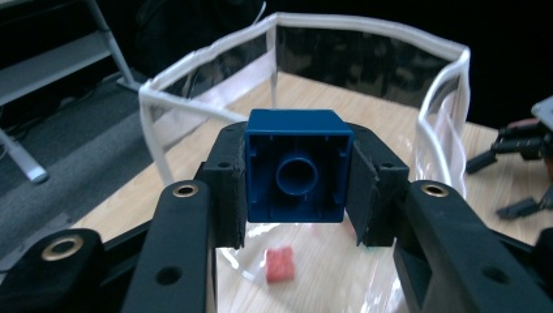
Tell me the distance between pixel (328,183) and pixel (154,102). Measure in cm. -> approximately 16.5 cm
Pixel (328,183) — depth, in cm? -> approximately 10.4 cm
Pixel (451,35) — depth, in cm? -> approximately 82.6 cm
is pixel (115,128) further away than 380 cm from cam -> no
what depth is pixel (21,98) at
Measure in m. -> approximately 1.734 m
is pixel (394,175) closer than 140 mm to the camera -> yes
